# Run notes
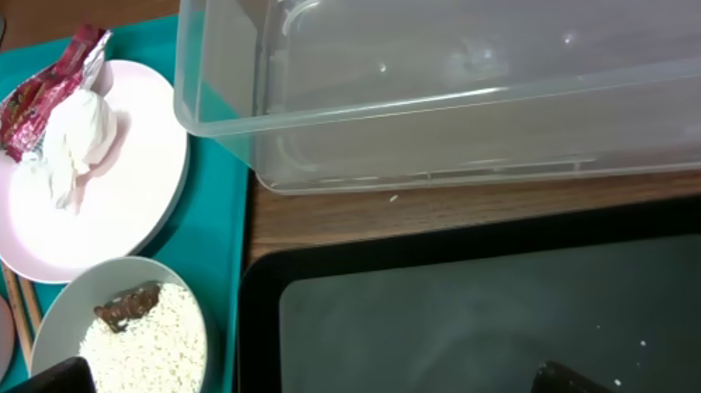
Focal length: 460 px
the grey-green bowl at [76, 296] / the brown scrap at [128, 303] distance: 3 cm
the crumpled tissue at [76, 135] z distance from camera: 32 cm
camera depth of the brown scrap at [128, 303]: 28 cm
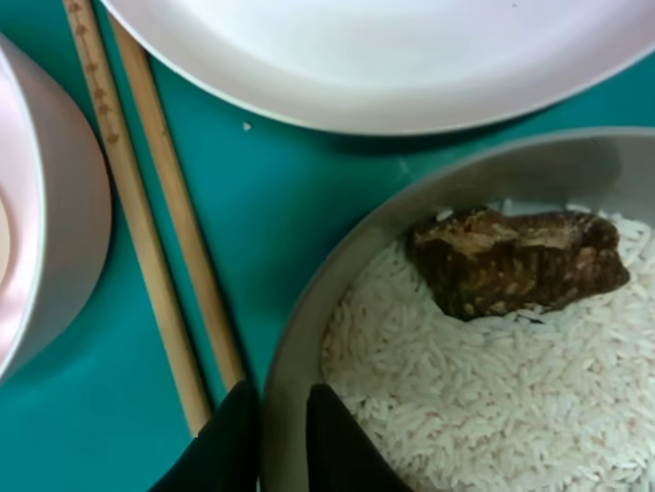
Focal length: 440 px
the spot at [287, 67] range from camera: 12 cm
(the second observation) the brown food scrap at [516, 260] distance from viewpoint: 10 cm
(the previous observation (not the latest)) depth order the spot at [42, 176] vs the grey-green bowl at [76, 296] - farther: the spot at [42, 176]
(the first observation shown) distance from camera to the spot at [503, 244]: 26 cm
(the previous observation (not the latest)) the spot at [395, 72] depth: 33 cm
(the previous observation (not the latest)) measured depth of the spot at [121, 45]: 39 cm
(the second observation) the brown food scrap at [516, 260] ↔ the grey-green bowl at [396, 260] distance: 3 cm
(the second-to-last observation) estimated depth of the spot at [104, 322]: 28 cm
